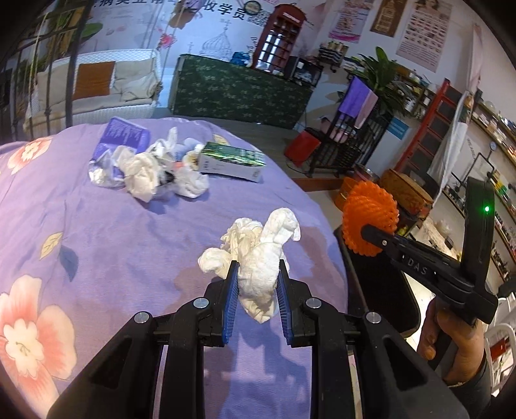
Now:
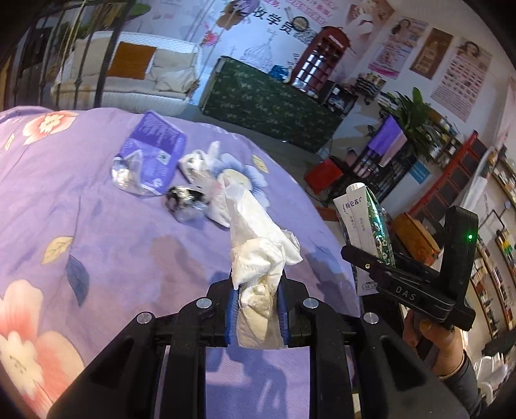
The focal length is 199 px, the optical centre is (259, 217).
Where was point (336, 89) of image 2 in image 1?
[300, 63]
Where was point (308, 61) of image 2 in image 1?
[267, 42]
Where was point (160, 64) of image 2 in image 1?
[122, 76]
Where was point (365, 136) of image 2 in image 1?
[336, 102]
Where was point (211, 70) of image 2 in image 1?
[173, 71]
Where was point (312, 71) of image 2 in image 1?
[273, 50]
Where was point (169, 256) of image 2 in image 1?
[142, 228]
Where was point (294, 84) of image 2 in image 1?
[257, 66]
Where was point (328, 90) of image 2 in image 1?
[293, 65]
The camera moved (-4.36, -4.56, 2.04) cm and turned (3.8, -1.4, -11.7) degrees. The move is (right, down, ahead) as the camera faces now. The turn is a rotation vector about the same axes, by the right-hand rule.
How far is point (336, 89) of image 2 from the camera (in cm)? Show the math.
Same point in image 1: (300, 63)
Lens distortion: too large to triangulate
Depth by eye ≈ 227.4 cm
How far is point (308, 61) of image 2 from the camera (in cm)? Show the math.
Same point in image 1: (267, 42)
Lens distortion: too large to triangulate
Depth by eye ≈ 209.0 cm
